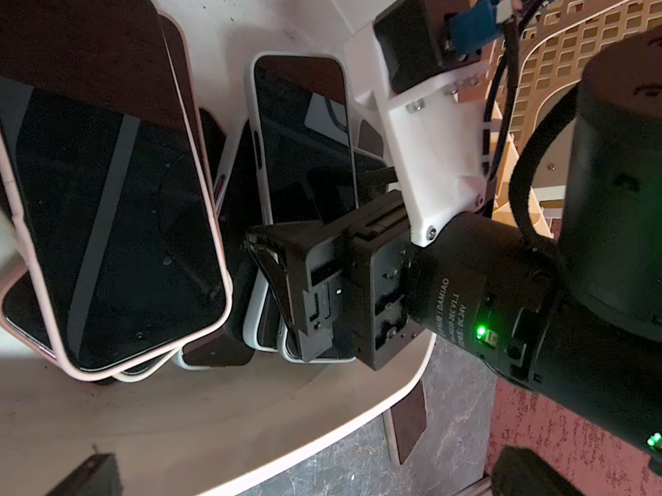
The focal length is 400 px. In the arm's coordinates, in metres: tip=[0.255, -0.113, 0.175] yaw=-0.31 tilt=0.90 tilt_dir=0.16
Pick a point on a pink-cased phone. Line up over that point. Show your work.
Pink-cased phone: pixel (67, 367)
Going straight down, the gripper lands at: (122, 358)
Gap right in the picture ≈ -0.018 m
Gap up in the picture ≈ 0.001 m
Picture right, in the arm's axes = (cos(yaw), sin(yaw)) = (cos(-0.31), sin(-0.31)) = (0.952, -0.305)
Picture up, in the arm's axes = (-sin(yaw), cos(yaw)) = (0.305, 0.952)
Move = gap right × picture right + gap up × picture up = -0.018 × (0.952, -0.305) + 0.001 × (0.305, 0.952) = (-0.017, 0.006) m
Goal = tip + move = (0.255, -0.113) + (-0.017, 0.006) = (0.238, -0.107) m
Distance to move = √((-0.017)² + 0.006²) = 0.018 m
Lined up before the move (within 0.02 m)? 0.018 < 0.02, so yes
